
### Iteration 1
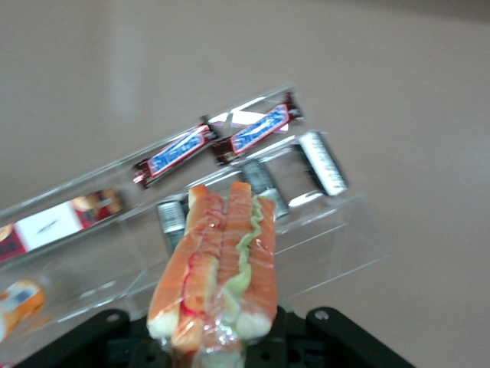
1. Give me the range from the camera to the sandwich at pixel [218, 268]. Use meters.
I'd estimate 0.108 m.
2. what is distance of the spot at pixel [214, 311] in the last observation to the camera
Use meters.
I'd say 0.093 m.
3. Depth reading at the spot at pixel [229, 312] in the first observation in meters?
That's 0.093 m.

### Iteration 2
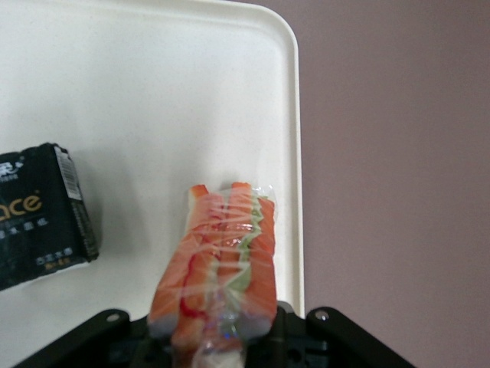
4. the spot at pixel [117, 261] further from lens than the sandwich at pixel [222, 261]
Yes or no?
Yes
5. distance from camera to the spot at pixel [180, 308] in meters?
That's 0.097 m.
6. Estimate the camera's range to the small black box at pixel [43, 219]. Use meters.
Estimated at 0.162 m.
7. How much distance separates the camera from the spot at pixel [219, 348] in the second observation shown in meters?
Looks like 0.090 m.
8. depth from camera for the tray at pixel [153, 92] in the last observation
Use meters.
About 0.212 m.
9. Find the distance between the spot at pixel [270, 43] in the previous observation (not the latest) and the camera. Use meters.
Roughly 0.455 m from the viewpoint.
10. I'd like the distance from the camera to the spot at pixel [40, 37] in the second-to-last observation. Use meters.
Roughly 0.458 m.
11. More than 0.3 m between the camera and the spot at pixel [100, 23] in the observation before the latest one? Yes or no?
Yes
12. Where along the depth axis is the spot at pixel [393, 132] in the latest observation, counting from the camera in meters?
That's 0.247 m.
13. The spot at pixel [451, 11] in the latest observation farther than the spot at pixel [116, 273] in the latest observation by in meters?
0.083 m farther.
